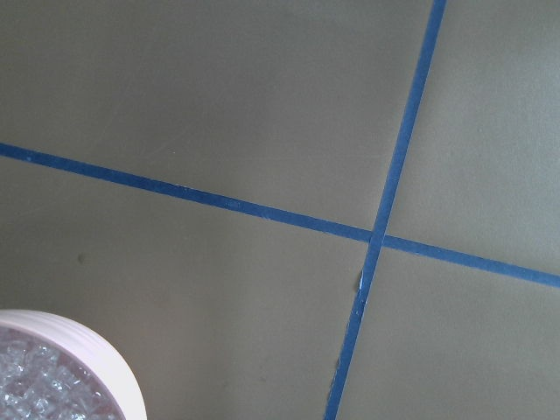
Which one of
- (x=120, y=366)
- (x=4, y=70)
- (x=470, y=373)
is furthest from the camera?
(x=470, y=373)

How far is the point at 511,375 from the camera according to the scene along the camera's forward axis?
34.8cm

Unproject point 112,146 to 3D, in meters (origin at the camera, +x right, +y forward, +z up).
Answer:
(-0.136, 0.327, 0.050)

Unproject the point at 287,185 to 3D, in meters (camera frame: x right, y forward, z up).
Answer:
(0.005, 0.332, 0.019)

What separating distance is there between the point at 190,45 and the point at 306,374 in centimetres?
28.7

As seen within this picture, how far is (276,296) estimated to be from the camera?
338 millimetres

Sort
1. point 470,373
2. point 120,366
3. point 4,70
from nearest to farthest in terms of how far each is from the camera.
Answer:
1. point 120,366
2. point 4,70
3. point 470,373

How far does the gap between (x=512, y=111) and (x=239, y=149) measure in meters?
0.23

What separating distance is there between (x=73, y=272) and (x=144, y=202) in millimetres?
83

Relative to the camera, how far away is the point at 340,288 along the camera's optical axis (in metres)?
0.34

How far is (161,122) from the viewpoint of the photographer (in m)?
0.33

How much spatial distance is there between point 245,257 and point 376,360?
0.14m

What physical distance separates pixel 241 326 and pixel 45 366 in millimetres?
147

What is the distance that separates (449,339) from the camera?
13.55 inches

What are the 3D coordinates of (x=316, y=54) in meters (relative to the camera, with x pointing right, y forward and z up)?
(0.028, 0.325, 0.124)

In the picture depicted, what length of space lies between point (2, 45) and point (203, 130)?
0.17m

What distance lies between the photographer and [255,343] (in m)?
0.34

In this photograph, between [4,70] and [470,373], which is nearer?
[4,70]

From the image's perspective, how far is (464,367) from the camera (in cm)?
34.6

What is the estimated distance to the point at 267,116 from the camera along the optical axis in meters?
0.33

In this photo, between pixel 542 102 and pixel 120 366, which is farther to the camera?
pixel 542 102

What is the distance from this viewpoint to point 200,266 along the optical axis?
33.5 cm

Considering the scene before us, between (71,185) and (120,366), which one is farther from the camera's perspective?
(71,185)
